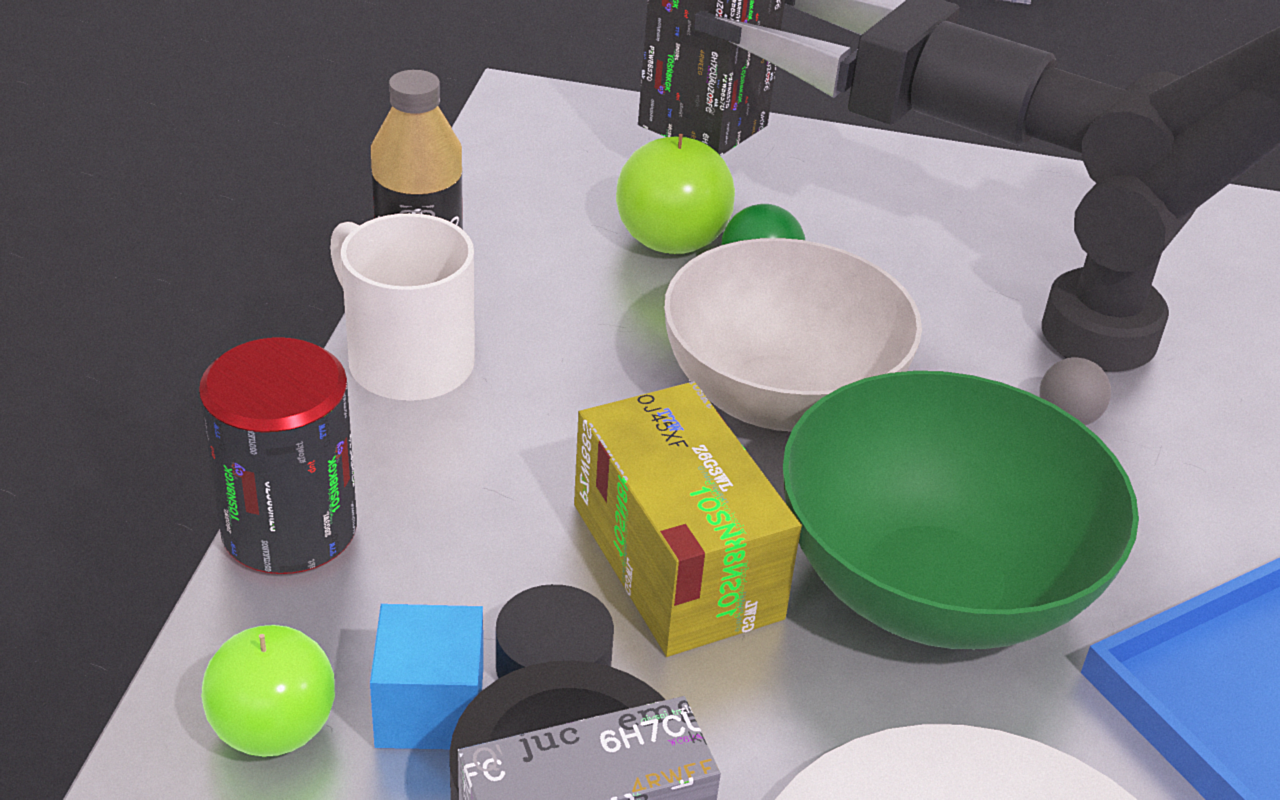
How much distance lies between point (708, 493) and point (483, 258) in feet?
1.111

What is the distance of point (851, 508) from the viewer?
0.926m

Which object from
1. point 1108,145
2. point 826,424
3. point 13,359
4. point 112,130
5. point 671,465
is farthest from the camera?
point 112,130

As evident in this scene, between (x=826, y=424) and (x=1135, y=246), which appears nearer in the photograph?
(x=826, y=424)

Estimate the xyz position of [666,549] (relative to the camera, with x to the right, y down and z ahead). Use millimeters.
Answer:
(13, 74, 814)

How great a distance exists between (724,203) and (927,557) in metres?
0.305

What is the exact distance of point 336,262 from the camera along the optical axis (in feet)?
3.389

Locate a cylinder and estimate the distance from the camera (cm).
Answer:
(552, 628), 82.5 cm

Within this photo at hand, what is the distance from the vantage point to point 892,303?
1.020 metres

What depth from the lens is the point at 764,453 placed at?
3.211ft

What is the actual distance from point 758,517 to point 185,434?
1.342 metres

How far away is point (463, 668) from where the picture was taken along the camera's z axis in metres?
0.773

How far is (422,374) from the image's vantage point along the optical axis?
3.233 feet

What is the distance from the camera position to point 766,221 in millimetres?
1071

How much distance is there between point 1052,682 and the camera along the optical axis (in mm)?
855

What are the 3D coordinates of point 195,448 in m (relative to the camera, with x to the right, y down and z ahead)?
(-0.544, 0.059, 2.002)

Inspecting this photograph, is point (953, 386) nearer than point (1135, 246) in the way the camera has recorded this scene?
Yes

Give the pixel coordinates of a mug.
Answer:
(409, 321)

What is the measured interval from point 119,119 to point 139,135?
61 millimetres
